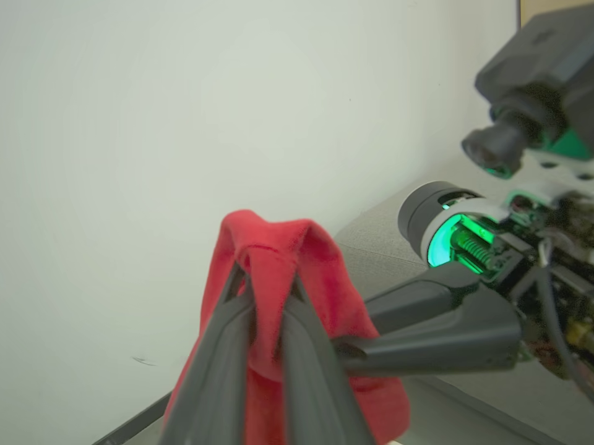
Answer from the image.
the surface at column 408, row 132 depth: 1255 mm.
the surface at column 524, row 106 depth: 92 mm.
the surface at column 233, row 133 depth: 806 mm.
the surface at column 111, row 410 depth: 690 mm.
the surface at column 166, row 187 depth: 720 mm.
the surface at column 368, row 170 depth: 1143 mm.
